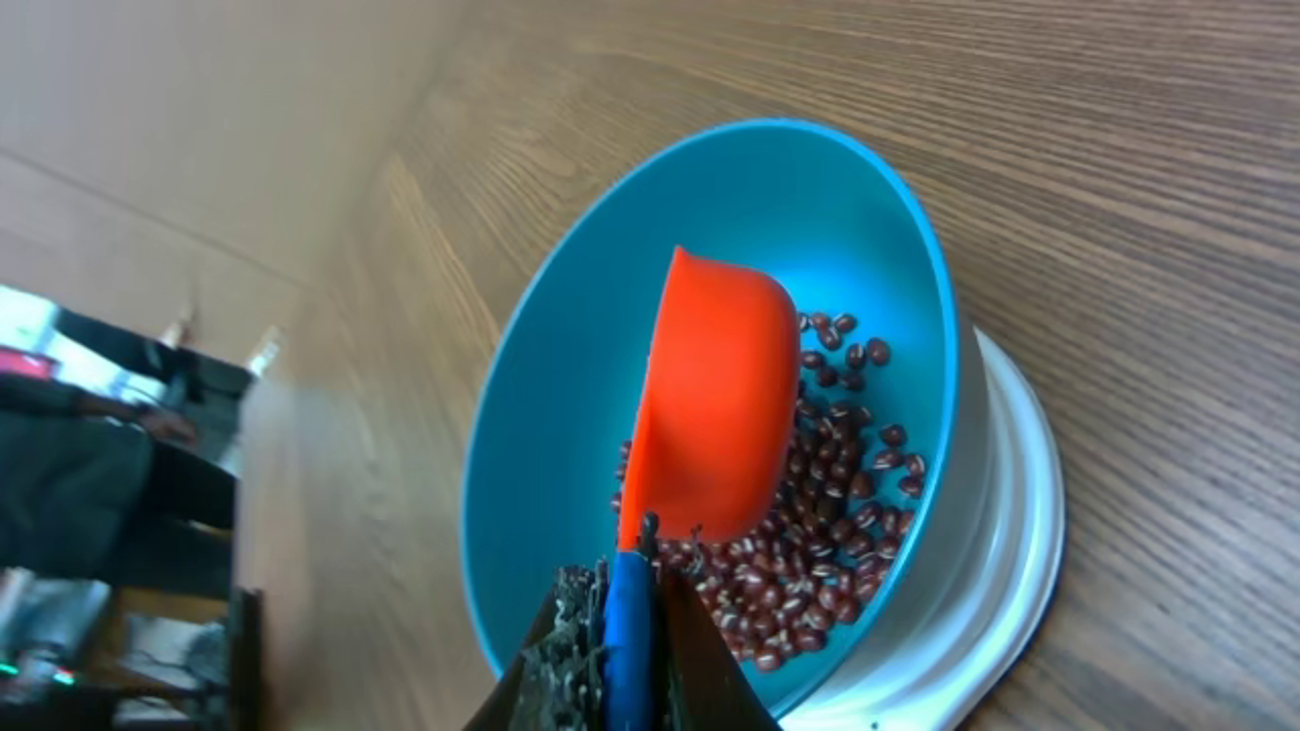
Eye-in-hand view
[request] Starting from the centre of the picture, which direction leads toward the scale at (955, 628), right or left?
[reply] right
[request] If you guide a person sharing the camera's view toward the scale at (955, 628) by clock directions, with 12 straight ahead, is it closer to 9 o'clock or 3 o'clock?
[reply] 3 o'clock
